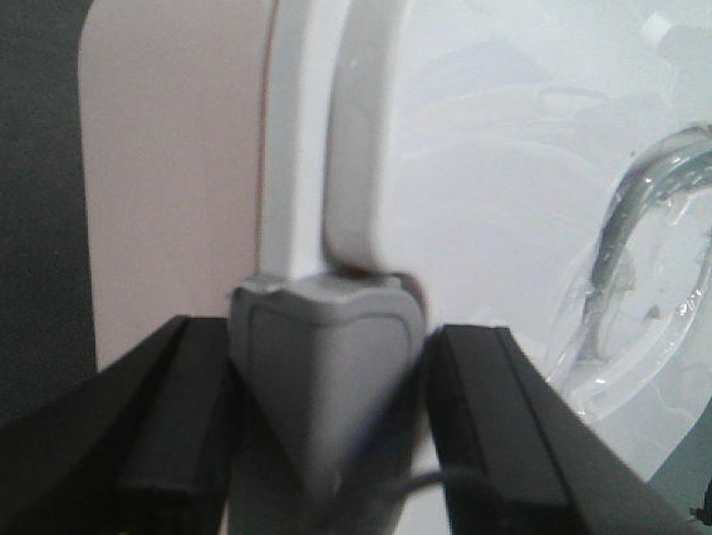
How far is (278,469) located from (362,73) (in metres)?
0.064

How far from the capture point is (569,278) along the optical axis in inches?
6.25

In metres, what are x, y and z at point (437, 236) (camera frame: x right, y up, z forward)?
(0.014, 0.005, 0.109)

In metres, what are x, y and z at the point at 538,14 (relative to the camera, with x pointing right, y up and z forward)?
(0.033, 0.045, 0.111)

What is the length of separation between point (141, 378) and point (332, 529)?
0.048 metres

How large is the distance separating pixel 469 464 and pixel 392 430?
0.029 m

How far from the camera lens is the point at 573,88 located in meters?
0.129

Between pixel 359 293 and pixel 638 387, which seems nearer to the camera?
pixel 359 293

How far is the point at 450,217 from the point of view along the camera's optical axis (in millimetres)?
111

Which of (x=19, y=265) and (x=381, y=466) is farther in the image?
(x=19, y=265)

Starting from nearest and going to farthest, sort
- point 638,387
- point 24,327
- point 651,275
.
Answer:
point 651,275 < point 638,387 < point 24,327

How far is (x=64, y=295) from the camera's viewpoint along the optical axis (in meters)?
0.342

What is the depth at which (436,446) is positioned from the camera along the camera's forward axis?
0.108 m

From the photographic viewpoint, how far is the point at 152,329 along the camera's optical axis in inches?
5.26

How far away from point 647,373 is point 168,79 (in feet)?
0.696

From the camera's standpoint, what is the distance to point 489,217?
122 millimetres

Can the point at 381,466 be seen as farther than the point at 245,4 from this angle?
Yes

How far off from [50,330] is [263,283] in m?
0.286

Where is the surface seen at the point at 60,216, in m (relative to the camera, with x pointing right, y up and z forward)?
(-0.169, 0.029, 0.348)

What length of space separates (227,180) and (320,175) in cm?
1.7

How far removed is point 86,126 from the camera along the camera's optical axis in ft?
0.419

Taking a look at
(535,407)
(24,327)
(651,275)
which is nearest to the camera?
(535,407)

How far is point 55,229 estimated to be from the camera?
1.140 ft
